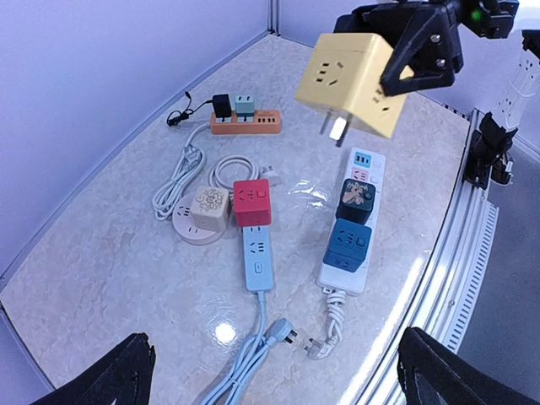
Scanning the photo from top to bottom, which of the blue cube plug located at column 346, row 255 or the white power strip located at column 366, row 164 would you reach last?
The blue cube plug
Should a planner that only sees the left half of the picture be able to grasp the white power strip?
No
